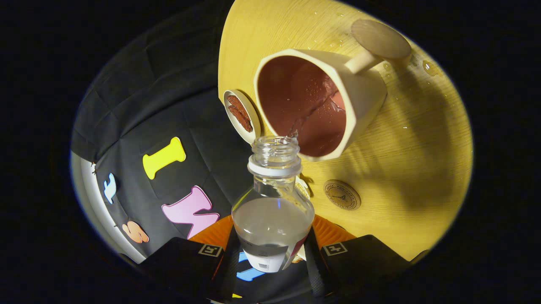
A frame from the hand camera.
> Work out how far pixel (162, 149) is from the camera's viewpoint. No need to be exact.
The camera is 24 inches from pixel (162, 149).
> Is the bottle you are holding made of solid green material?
No, it's clear and see-through.
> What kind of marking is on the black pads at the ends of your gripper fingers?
Each has a small black-and-white square marker printed on it.
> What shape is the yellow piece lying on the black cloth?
It is shaped like a capital letter I.
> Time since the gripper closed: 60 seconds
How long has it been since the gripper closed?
60 seconds
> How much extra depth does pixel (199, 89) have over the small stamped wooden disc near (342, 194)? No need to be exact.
Pixel (199, 89) is 19 inches farther back.
